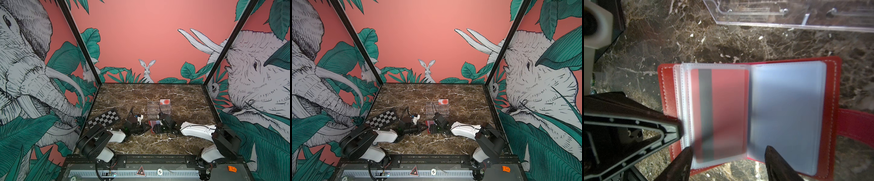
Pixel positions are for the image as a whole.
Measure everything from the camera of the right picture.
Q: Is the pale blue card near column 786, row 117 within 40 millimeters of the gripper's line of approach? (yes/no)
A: No.
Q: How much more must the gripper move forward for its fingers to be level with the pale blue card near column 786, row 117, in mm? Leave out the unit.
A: 14
